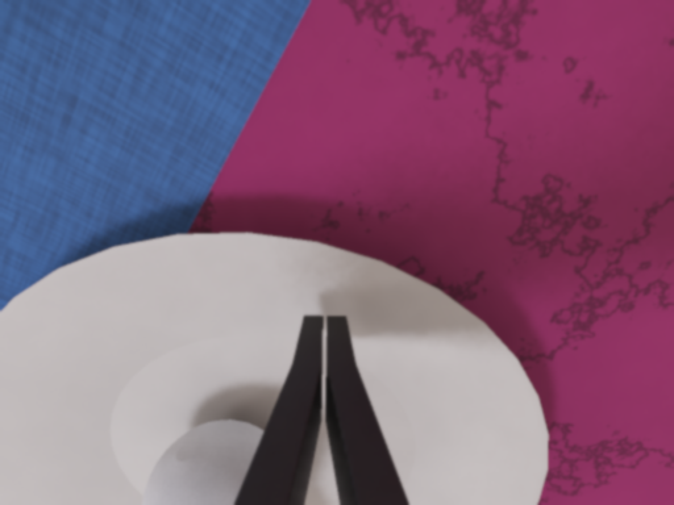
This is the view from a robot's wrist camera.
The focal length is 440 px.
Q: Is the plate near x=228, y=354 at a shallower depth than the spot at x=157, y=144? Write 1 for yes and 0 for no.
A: 0
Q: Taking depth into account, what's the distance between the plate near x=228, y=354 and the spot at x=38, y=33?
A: 11.8 cm
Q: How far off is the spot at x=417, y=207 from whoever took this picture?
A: 14.6 cm
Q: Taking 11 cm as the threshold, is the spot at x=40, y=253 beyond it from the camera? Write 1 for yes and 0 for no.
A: 1
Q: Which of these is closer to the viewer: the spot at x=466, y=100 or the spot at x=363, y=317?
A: the spot at x=466, y=100
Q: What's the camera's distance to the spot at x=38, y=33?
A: 12.3 cm
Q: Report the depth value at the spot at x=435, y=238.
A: 15.1 cm
